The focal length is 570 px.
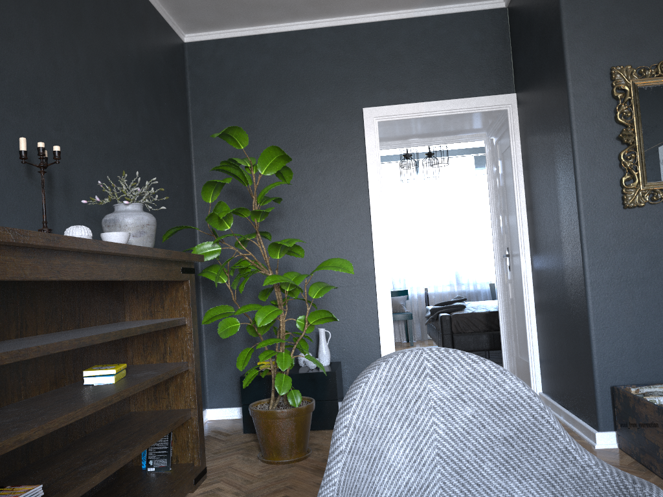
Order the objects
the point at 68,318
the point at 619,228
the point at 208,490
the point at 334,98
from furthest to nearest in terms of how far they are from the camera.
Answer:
the point at 334,98, the point at 619,228, the point at 208,490, the point at 68,318

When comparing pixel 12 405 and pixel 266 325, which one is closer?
pixel 12 405

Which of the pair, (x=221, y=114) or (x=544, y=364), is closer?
(x=544, y=364)

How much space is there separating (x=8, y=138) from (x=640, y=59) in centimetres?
312

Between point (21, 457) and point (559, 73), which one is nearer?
point (21, 457)

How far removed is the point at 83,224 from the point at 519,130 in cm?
307

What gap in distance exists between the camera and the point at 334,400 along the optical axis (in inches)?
149

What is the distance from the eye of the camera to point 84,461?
2.14 m

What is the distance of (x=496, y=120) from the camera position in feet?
15.5

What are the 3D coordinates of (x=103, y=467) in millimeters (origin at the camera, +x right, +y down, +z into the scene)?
(-812, 749, 2047)

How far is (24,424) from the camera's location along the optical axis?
5.58ft

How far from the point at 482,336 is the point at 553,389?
207 cm

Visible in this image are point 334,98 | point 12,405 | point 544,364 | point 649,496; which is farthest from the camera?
point 334,98

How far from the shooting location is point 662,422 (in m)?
2.49

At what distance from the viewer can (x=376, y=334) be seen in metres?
4.31

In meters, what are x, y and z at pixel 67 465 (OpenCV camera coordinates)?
(-0.97, 0.76, 2.10)

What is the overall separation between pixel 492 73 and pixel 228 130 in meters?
2.18

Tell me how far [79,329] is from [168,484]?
83 cm

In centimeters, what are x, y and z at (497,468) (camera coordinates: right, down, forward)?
(34, 44, 119)

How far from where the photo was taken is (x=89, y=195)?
285cm

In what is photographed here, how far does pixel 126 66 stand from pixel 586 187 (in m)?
2.72

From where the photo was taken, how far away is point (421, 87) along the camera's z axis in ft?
14.3

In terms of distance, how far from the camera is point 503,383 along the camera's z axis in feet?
3.95
